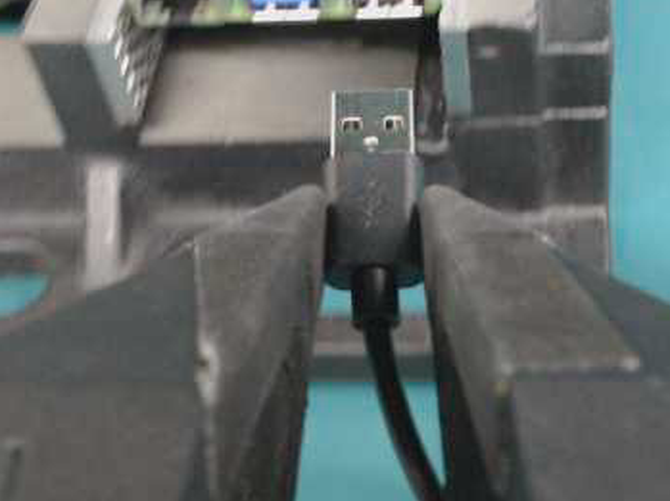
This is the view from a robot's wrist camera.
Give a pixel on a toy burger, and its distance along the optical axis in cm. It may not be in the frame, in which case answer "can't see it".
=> can't see it
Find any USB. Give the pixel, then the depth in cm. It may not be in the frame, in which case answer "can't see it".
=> (371, 177), 16 cm
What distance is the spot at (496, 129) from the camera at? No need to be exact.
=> About 22 cm
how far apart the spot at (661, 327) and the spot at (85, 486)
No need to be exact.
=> About 5 cm
